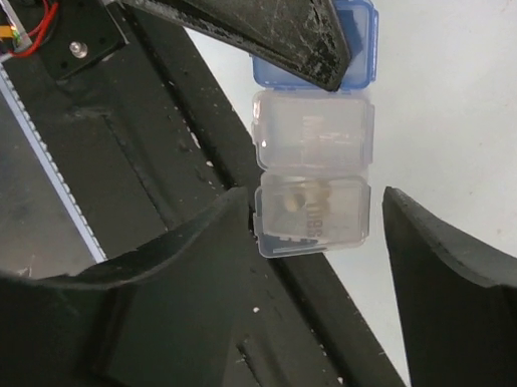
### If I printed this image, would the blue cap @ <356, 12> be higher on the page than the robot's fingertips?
Yes.

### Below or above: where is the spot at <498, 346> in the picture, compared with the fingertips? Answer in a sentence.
In the picture, the spot at <498, 346> is below the fingertips.

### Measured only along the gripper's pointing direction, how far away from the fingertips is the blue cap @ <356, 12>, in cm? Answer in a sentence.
The forward offset of the blue cap @ <356, 12> from the gripper's fingertips along the gripper's pointing direction is 2.5 cm.

